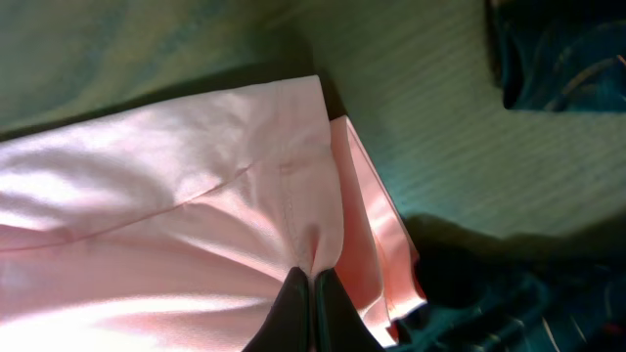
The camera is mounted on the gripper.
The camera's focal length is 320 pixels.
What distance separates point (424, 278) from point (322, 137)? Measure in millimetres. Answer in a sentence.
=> A string stretched from point (424, 278) to point (322, 137) would measure 91 millimeters.
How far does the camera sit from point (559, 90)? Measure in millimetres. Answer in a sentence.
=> Point (559, 90) has a depth from the camera of 122 millimeters.
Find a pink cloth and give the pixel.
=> (196, 225)
